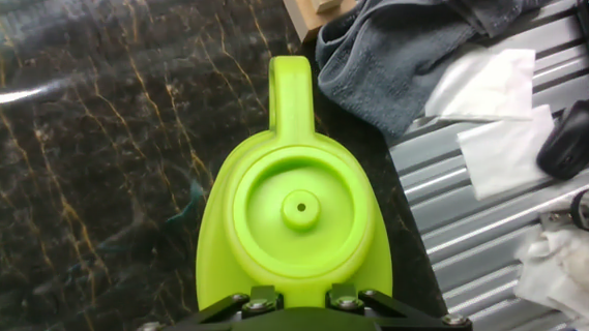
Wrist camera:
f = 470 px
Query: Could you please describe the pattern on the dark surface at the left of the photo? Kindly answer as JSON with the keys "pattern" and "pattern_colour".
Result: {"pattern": "thin, irregular marble-like veins", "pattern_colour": "golden brown"}
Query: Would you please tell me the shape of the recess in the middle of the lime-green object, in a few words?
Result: Round, like a circle.
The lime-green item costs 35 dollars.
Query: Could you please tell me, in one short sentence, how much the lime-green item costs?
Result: The lime-green item costs 35 dollars.
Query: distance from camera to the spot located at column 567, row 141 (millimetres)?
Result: 566
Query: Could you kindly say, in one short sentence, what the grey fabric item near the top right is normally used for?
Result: A cloth like that is normally used for wiping or drying things.
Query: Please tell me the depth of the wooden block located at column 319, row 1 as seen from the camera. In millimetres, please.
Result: 470
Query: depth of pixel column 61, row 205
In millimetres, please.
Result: 525
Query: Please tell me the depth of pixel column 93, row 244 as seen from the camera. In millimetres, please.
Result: 529
